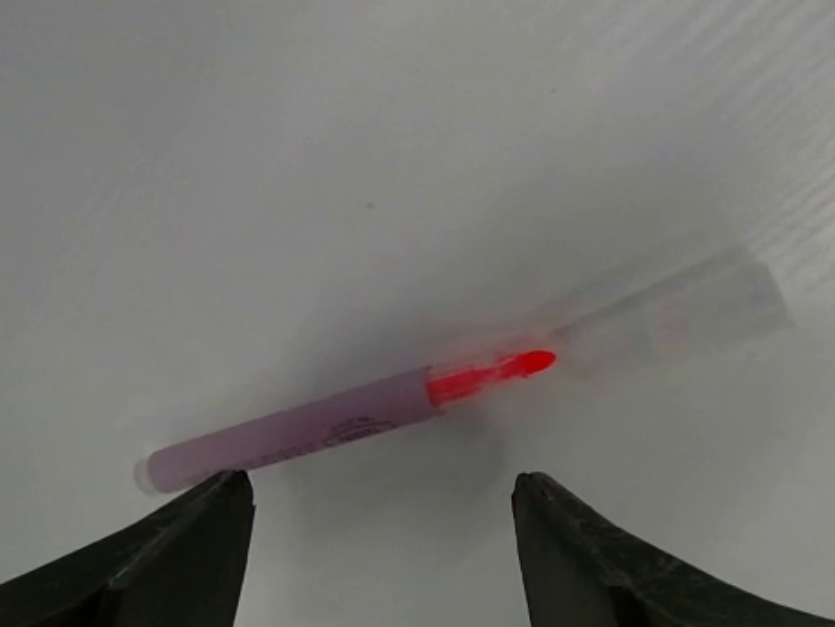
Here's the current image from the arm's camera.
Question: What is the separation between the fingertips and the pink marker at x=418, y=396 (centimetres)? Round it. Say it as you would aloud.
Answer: two centimetres

